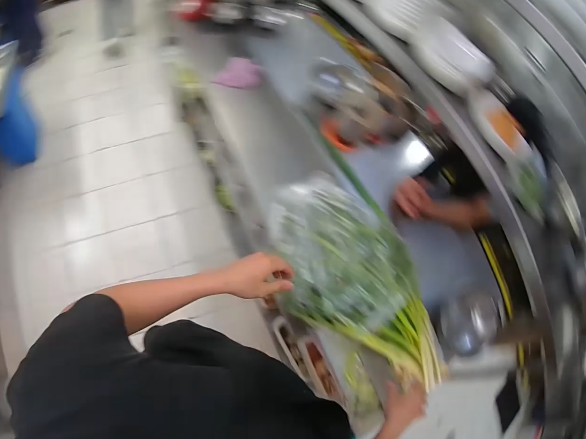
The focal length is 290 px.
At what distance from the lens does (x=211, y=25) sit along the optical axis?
3.590 ft

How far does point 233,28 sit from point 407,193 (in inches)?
42.24

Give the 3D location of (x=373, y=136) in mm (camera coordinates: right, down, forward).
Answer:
(302, -288, 997)

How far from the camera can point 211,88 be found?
0.997 m

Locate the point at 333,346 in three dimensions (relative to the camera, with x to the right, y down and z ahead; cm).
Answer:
(10.9, 30.9, 65.9)

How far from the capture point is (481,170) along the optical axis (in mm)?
453

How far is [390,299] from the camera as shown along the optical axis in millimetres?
649

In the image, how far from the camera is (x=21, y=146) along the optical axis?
1.126 meters

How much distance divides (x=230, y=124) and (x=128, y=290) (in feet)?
2.264

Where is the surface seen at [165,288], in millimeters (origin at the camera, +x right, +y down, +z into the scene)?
(-198, 115, 424)

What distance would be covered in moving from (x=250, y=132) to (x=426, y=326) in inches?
31.27

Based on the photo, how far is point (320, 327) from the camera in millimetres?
655

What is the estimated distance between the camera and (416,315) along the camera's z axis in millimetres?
695

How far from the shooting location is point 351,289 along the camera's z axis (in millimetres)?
636

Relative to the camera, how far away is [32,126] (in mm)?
1103

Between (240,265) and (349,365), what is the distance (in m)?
0.407
